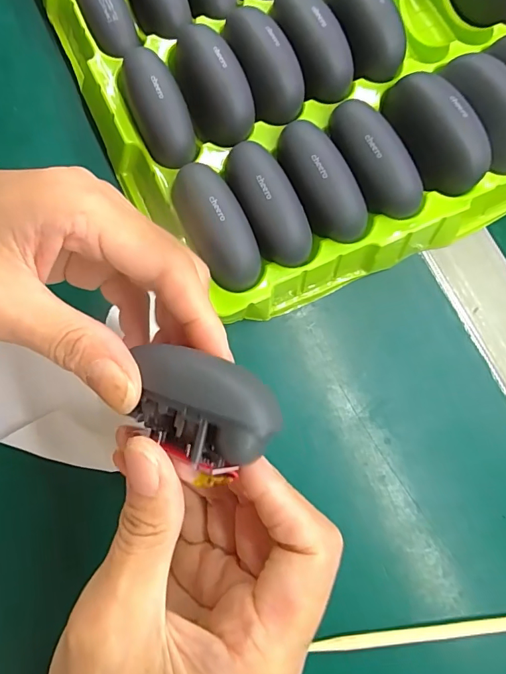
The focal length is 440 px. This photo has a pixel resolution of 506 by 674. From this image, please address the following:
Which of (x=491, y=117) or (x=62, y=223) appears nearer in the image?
(x=62, y=223)

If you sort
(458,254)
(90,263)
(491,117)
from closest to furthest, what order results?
1. (90,263)
2. (491,117)
3. (458,254)

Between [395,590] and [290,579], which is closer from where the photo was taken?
[290,579]

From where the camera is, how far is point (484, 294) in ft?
0.86

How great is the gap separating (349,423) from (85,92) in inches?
9.48

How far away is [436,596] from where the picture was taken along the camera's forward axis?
23.7cm

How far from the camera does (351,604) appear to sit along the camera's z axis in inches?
9.09

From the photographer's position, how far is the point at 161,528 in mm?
136

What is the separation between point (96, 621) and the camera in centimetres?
12.7

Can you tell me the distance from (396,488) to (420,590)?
4.7cm

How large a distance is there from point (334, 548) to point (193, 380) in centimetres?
6.4

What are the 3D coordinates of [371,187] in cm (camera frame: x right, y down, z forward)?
(5.7, -7.6, 22.6)

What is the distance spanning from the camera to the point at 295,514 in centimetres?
14.0

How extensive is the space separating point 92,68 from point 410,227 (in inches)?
7.48

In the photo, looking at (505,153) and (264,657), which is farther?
(505,153)

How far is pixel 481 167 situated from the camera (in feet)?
0.77

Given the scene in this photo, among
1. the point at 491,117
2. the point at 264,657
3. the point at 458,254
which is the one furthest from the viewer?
the point at 458,254

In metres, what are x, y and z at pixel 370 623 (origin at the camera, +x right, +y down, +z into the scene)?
(0.053, 0.135, 0.230)

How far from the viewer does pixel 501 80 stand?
22.6 cm

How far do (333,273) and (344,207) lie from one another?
1.49 inches

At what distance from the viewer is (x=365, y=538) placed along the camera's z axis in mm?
237

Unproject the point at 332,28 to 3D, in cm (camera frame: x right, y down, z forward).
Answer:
(3.9, -15.9, 22.2)

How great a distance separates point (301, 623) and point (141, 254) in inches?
4.69
